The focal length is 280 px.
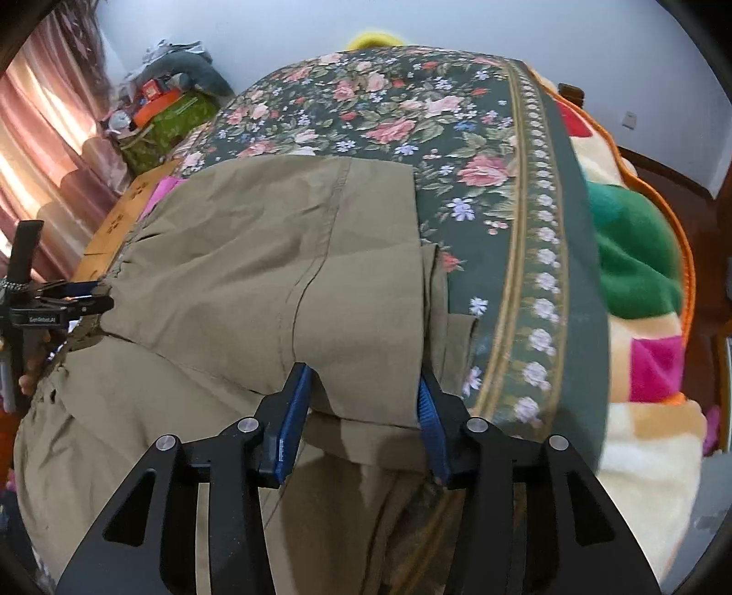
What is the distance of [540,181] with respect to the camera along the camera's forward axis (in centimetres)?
17.9

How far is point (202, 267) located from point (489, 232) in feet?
0.67

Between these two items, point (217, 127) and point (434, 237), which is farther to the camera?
point (217, 127)

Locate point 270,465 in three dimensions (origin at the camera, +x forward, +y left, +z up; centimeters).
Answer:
(6.6, 2.4, -4.4)

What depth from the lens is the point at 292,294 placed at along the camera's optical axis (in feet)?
0.47

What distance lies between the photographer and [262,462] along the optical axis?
0.07m

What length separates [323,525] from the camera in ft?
0.32

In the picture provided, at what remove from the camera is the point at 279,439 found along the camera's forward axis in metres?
0.07

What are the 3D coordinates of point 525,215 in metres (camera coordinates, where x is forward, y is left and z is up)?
(0.167, -0.118, 0.062)

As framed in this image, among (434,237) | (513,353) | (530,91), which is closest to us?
(513,353)

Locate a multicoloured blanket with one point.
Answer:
(641, 275)

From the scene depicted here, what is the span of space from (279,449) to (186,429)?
10.8 cm

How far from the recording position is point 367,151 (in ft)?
0.99

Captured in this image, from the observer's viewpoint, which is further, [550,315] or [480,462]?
[550,315]

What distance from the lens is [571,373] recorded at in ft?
0.33

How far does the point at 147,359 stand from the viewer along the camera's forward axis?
6.77 inches

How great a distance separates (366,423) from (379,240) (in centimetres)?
10.8

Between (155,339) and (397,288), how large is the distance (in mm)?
180
